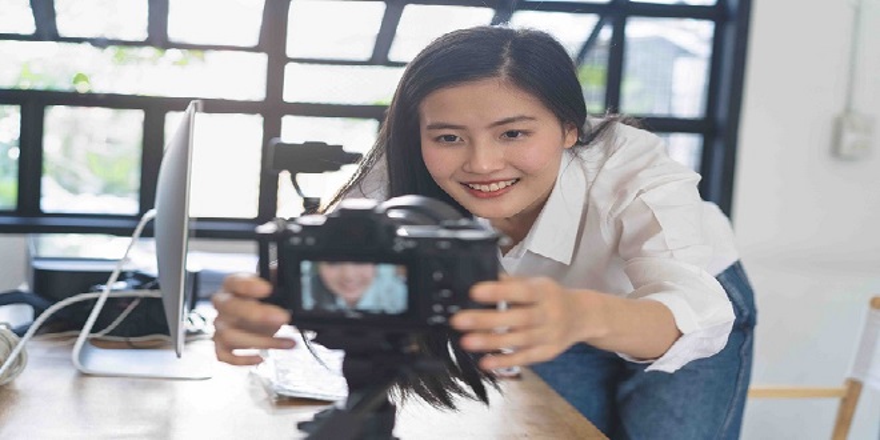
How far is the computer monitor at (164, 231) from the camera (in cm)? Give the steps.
Endpoints: (192, 101), (201, 380)
True size: about 38.1 cm
Apparent size = sqrt((201 - 192)^2 + (380 - 101)^2) = 279 px
Focal length: about 1070 px
Distance from the camera = focal length * true size / apparent size = 1070 * 38.1 / 279 = 146.1 cm
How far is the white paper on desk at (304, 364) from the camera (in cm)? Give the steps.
Endpoints: (251, 371), (342, 371)
True size: about 12.4 cm
Apparent size = 342 - 251 = 91 px
Distance from the camera = focal length * true size / apparent size = 1070 * 12.4 / 91 = 145.8 cm
